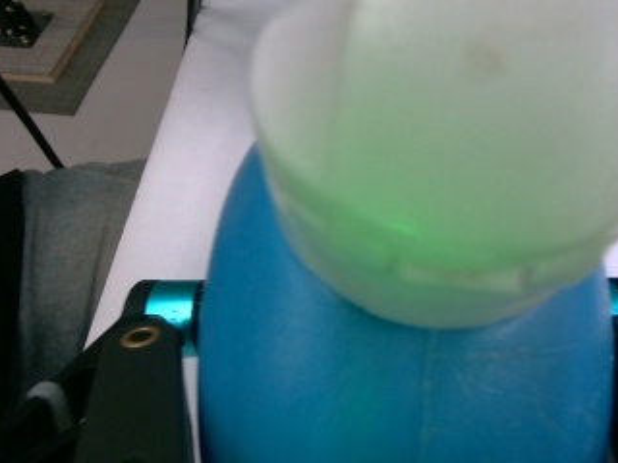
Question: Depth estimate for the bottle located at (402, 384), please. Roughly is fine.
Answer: approximately 6 cm

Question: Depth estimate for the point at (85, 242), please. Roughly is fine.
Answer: approximately 37 cm

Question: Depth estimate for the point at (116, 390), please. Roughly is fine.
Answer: approximately 6 cm

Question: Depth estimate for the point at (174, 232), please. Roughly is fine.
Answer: approximately 25 cm

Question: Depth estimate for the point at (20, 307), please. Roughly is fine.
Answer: approximately 34 cm

